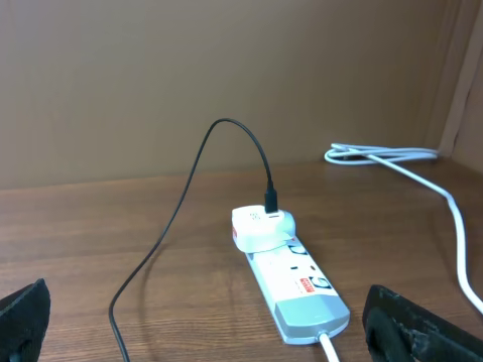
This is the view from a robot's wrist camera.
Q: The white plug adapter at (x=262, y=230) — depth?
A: 356 millimetres.
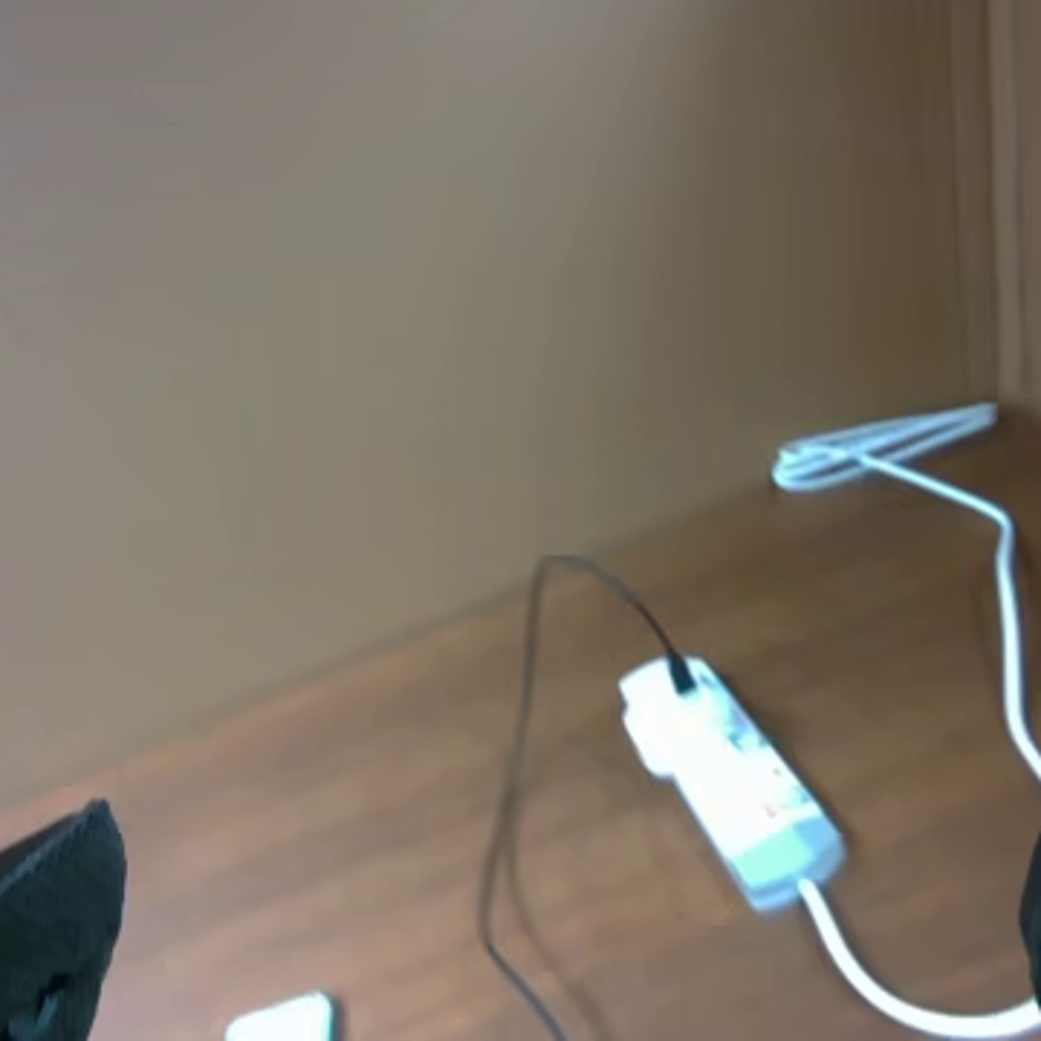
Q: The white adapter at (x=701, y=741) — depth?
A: 611 millimetres.
